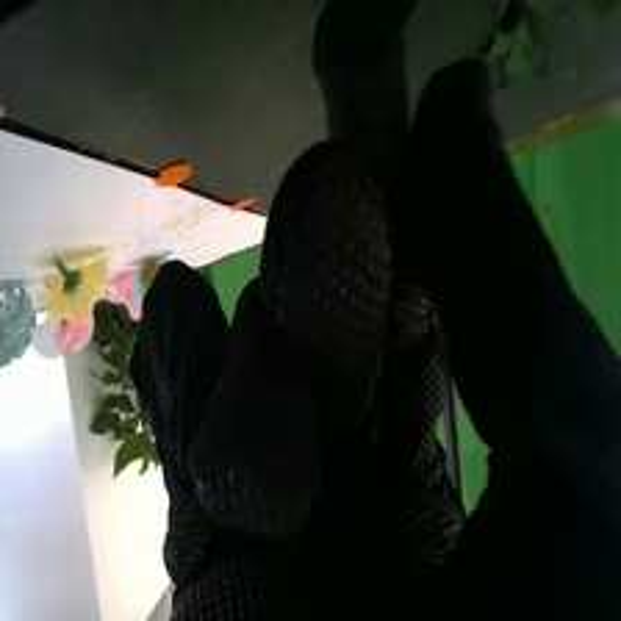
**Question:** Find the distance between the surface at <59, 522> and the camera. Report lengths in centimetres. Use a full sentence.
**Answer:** The surface at <59, 522> sits 235.3 centimetres from the camera.

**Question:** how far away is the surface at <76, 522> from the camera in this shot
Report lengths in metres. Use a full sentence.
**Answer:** The surface at <76, 522> is at a depth of 2.346 metres.

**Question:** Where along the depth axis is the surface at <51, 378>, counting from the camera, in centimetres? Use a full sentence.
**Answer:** Relative to the camera, the surface at <51, 378> sits at a depth of 232.1 centimetres.

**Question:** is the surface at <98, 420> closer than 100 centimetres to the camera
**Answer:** No.

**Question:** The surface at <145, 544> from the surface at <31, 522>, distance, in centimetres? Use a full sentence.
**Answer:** A string stretched from the surface at <145, 544> to the surface at <31, 522> would measure 80.4 centimetres.

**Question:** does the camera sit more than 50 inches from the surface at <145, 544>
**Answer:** Yes.

